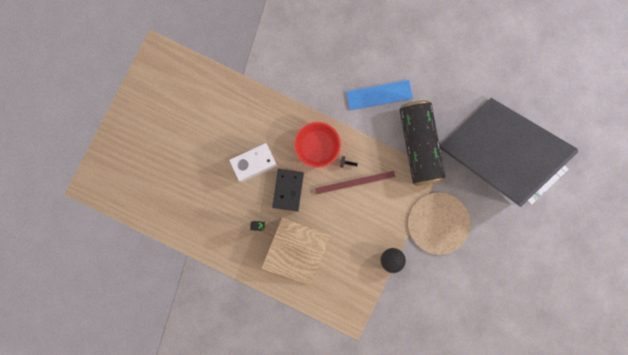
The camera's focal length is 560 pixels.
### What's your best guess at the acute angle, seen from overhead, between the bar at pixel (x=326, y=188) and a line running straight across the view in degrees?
12°

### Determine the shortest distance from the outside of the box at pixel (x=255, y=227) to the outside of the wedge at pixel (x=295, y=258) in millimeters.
21 mm

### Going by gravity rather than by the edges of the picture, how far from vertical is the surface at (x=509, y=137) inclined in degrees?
51°

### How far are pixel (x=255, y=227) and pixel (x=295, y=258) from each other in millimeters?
90 mm

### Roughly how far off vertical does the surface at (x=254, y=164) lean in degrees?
90°

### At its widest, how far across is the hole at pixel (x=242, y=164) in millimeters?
19 mm

